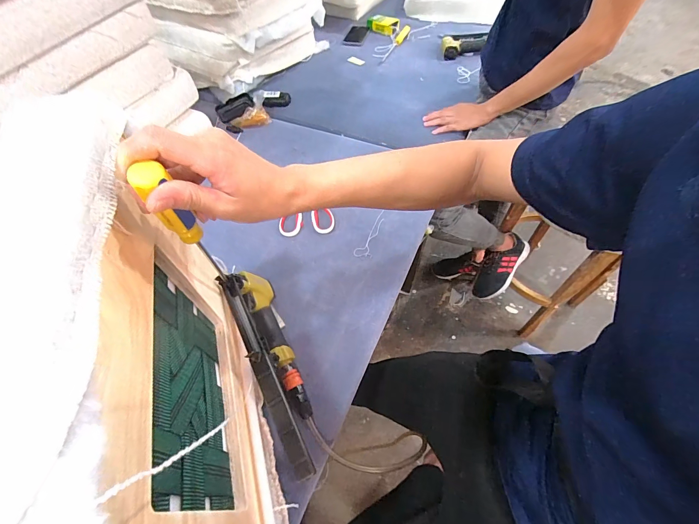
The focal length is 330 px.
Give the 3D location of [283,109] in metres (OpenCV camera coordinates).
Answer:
(-0.211, -0.485, 1.037)

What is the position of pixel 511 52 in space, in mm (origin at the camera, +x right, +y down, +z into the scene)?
(406, -525, 818)

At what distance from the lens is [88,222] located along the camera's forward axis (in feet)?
0.721

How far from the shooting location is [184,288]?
401mm

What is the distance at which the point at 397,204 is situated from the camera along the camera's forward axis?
1.298 ft

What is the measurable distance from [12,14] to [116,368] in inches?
26.61

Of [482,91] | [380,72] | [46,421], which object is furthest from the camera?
[380,72]

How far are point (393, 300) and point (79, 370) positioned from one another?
52.2 cm

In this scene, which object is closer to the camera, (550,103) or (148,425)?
(148,425)

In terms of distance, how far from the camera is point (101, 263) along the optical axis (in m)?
0.221

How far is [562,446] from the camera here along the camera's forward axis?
35.1cm

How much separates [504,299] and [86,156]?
5.171ft

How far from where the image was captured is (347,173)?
13.79 inches

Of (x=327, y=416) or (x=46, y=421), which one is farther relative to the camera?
(x=327, y=416)

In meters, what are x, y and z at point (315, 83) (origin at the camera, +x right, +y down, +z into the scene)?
(-0.115, -0.608, 1.111)

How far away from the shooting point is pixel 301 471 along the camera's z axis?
0.416 m

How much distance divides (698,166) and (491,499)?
415 millimetres

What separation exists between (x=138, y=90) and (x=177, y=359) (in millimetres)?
736

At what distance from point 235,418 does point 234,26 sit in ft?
3.396

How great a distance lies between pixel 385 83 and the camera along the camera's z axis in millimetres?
1111

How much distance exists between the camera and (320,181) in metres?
0.334

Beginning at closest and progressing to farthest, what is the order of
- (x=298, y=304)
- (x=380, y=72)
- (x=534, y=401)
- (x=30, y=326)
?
(x=30, y=326)
(x=534, y=401)
(x=298, y=304)
(x=380, y=72)

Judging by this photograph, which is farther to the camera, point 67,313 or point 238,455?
point 238,455
